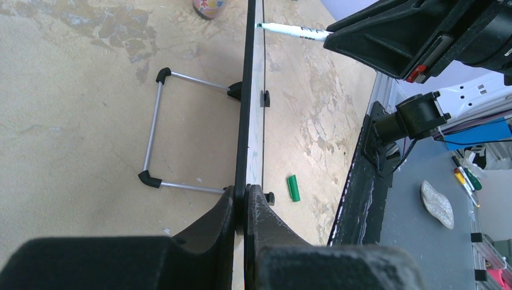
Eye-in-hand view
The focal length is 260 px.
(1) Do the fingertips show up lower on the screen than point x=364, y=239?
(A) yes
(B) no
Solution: (B)
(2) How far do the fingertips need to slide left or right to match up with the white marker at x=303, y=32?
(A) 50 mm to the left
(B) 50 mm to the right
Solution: (B)
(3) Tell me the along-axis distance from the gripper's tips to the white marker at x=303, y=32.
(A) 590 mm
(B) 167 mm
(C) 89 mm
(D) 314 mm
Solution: (B)
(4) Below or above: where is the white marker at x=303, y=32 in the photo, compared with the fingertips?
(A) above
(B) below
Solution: (A)
